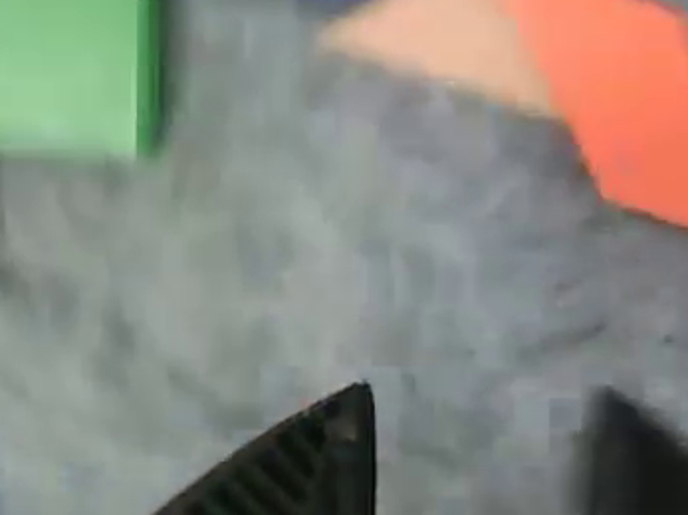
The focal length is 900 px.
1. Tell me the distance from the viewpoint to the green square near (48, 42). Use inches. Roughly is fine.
6in
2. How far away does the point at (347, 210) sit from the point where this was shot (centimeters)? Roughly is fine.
18cm
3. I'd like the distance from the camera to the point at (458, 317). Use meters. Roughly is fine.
0.18m
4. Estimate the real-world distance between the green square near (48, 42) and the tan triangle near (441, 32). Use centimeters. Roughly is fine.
7cm
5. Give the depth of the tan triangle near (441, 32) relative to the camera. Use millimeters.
160mm
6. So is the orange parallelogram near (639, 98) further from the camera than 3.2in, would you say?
yes
